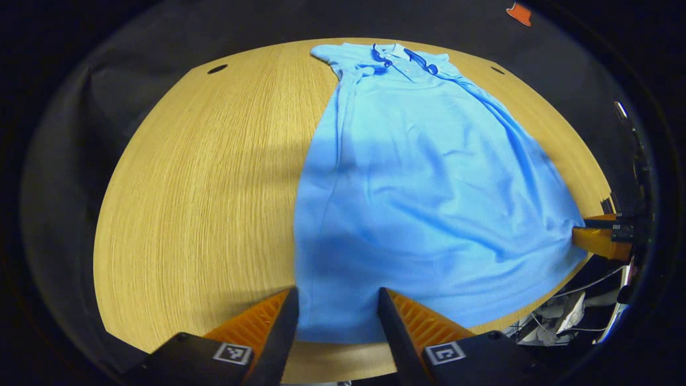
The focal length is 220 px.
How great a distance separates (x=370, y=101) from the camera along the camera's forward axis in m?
0.25

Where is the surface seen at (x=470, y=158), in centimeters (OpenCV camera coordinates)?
(14.2, -4.7, 20.4)

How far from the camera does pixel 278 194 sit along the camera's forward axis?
0.19 metres

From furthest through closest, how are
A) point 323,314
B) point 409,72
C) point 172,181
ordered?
point 409,72 → point 172,181 → point 323,314

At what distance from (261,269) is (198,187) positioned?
126mm

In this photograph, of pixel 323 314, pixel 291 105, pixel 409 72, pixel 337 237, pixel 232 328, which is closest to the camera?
pixel 232 328

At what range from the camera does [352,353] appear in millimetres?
117

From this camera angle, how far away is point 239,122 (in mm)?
243

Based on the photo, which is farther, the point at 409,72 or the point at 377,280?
the point at 409,72

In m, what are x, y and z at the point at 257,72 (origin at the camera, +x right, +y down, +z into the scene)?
(-0.166, -0.278, 0.333)

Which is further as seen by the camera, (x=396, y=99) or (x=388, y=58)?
(x=388, y=58)

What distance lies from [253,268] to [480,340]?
16.7cm

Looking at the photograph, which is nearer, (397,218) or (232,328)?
(232,328)

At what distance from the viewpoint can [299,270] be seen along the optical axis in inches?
5.90

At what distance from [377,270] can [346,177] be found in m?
0.10

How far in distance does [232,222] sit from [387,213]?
0.450 feet

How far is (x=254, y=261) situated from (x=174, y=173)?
174 mm

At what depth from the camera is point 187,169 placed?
20.3cm

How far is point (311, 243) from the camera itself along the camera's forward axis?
0.16 metres

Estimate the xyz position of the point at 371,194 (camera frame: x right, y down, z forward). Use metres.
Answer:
(0.025, 0.002, 0.180)

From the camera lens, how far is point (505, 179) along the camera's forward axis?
18.7cm

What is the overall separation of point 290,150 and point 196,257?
0.507 feet

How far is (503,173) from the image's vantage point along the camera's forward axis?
0.19m
